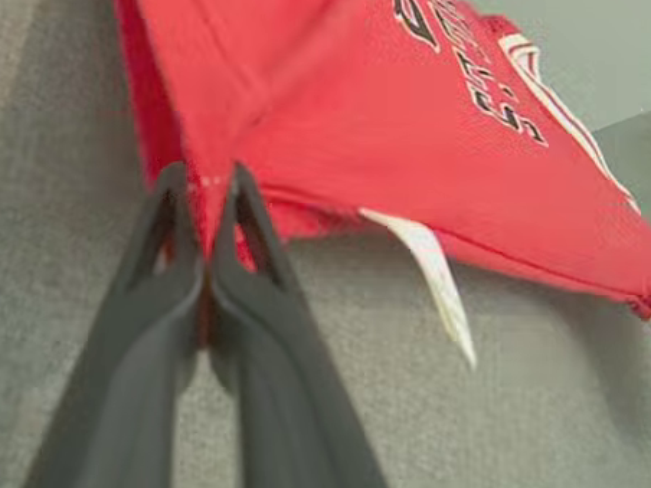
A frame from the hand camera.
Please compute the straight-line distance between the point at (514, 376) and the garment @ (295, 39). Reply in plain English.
Measured in 3D, the distance from the point at (514, 376) to the garment @ (295, 39) is 0.141 m.
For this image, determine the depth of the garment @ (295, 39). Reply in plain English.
The picture puts the garment @ (295, 39) at a depth of 0.211 m.
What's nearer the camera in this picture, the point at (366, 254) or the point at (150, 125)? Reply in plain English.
Checking the point at (366, 254) against the point at (150, 125), the one with less depth is the point at (150, 125).
